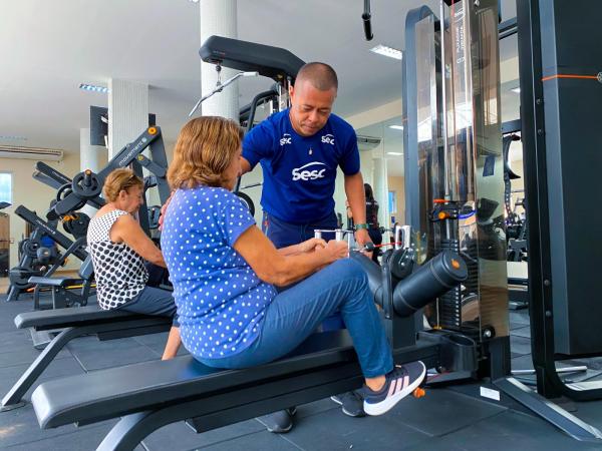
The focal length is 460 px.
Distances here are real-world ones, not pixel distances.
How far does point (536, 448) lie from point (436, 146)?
1.33 metres

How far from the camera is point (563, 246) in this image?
75.4 inches

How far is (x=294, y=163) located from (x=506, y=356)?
1269 mm

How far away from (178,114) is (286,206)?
8.45 m

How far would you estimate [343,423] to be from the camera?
1.94m

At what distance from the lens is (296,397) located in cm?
139

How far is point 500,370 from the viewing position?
2.02m

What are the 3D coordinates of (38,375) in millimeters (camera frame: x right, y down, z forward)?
(-1338, 765, 2336)

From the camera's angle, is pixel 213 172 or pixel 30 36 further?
pixel 30 36

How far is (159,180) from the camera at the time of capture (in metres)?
3.76

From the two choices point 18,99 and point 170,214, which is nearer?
point 170,214

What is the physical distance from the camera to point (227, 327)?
48.8 inches

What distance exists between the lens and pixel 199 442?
1.81m

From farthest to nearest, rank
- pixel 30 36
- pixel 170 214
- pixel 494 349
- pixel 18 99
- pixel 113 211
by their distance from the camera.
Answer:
1. pixel 18 99
2. pixel 30 36
3. pixel 113 211
4. pixel 494 349
5. pixel 170 214

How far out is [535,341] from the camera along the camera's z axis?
1.97 metres

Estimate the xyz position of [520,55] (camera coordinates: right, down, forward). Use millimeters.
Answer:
(966, -750, 2020)

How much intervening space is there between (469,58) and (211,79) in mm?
3223

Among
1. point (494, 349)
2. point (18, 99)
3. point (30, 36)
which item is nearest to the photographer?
point (494, 349)

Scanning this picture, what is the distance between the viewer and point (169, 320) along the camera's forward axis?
2.56 meters

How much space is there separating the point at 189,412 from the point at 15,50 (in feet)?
22.8

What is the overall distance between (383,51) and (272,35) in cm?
168

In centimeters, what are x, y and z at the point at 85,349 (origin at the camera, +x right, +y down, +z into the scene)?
(-164, 94, 349)
